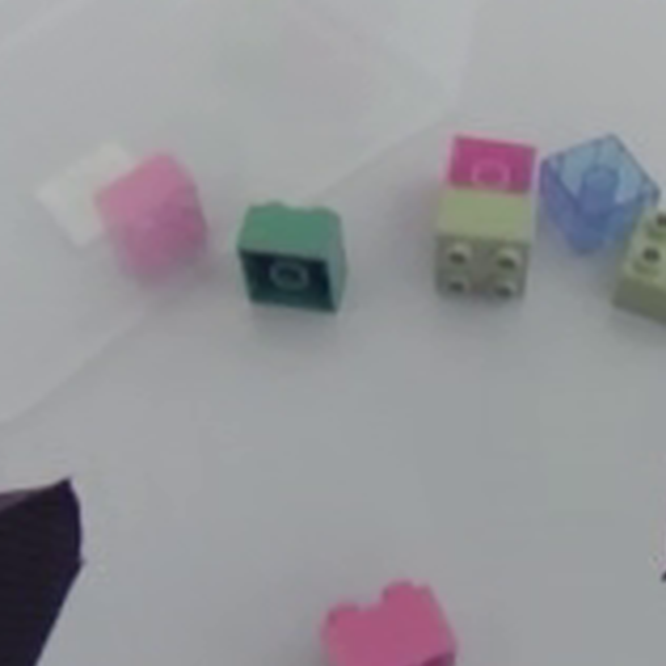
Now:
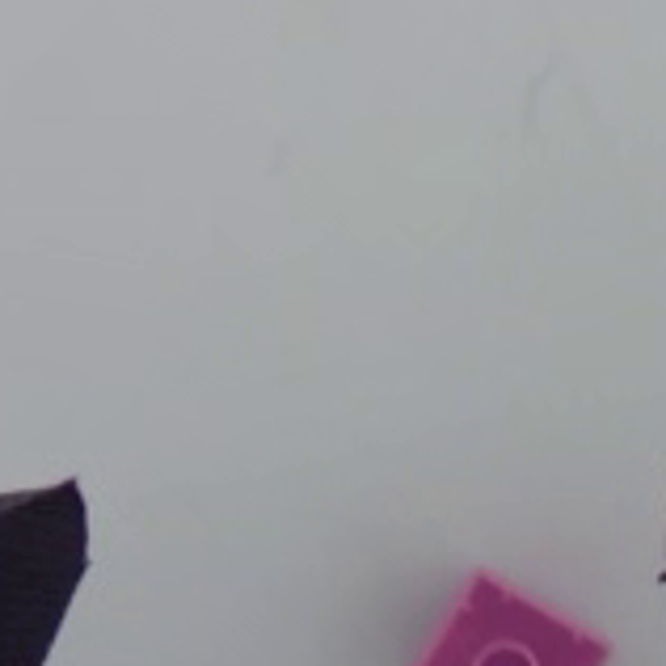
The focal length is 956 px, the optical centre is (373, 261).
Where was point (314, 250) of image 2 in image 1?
out of view
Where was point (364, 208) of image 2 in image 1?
out of view
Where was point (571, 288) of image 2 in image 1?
out of view
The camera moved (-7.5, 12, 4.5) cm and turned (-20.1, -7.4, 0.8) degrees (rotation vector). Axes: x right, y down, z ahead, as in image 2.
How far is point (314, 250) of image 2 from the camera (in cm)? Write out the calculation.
Same point in image 1: out of view, so can't triangulate
Estimated depth ≈ 22.3 cm
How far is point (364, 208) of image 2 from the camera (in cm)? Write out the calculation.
Same point in image 1: out of view, so can't triangulate
Estimated depth ≈ 22.4 cm
